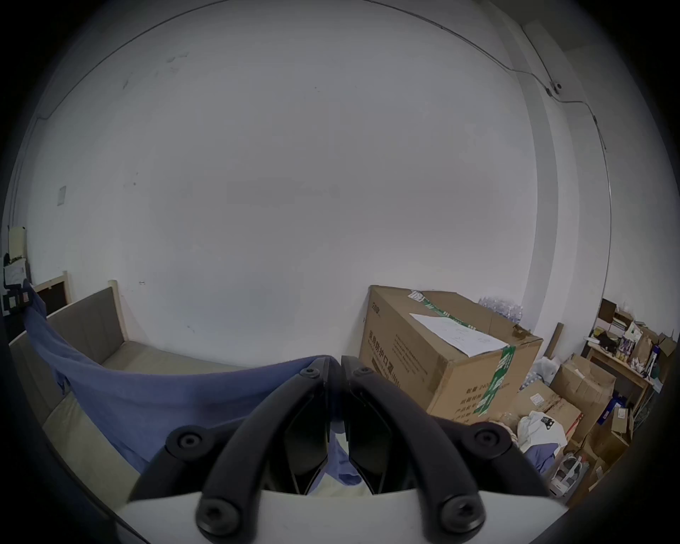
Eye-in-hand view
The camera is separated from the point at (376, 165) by 83 centimeters.
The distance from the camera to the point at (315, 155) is 79 centimeters.
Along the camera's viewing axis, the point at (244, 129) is 71 centimeters out.
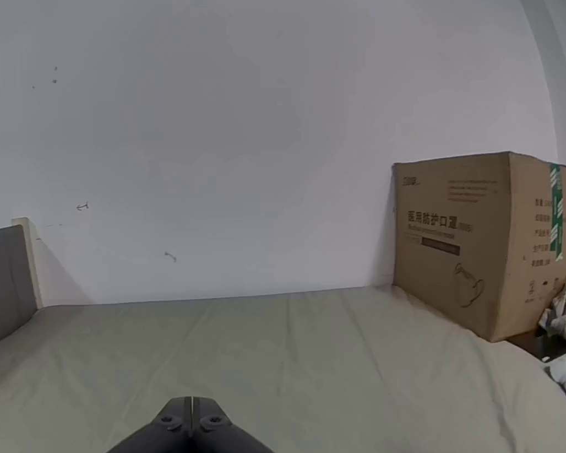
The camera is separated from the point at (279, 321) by 91 centimeters.
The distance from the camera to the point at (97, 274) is 105 centimeters.
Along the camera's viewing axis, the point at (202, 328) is 85 centimeters out.
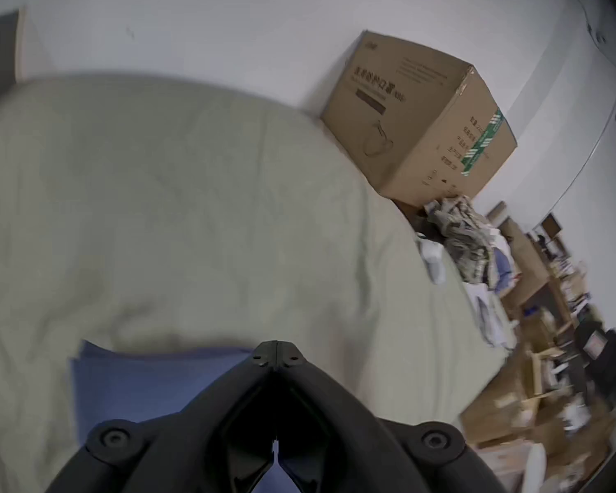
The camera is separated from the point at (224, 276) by 27 centimeters.
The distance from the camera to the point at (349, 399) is 7 centimeters.
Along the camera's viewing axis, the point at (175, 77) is 66 centimeters out.
